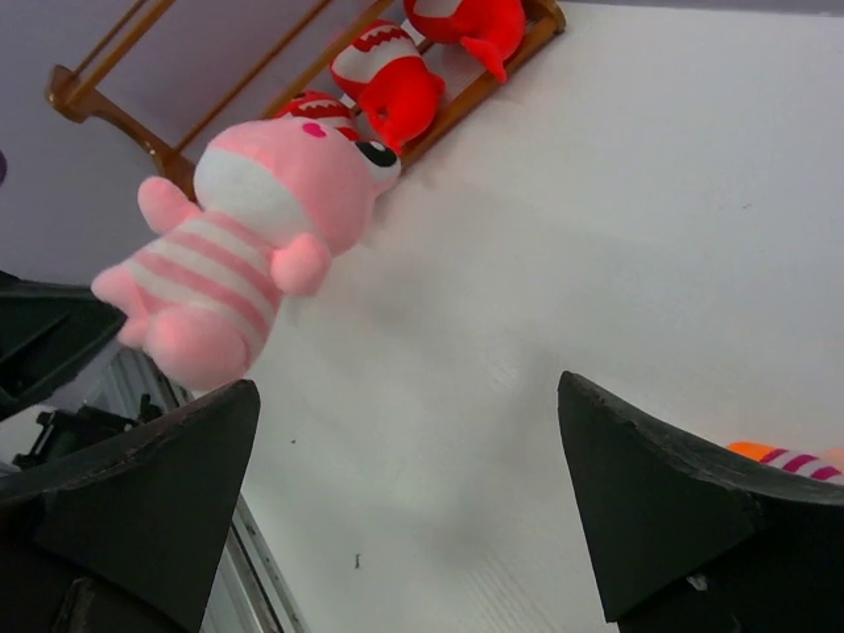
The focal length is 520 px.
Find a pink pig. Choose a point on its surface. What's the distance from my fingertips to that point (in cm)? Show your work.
Where the fingertips would meet: at (406, 387), depth ≈ 14.9 cm
Pink pig: at (288, 190), depth ≈ 28.2 cm
Ahead = object depth − fingertip depth = 28.2 − 14.9 = 13.3 cm
Right of the fingertips ≈ -6.9 cm
Down from the fingertips ≈ -9.0 cm
Distance = √(ahead² + right² + down²) = √(13.3² + (-6.9)² + (-9.0)²) = 17.5 cm
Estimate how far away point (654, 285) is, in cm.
42.1
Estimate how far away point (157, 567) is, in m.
0.093
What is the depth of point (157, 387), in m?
0.754
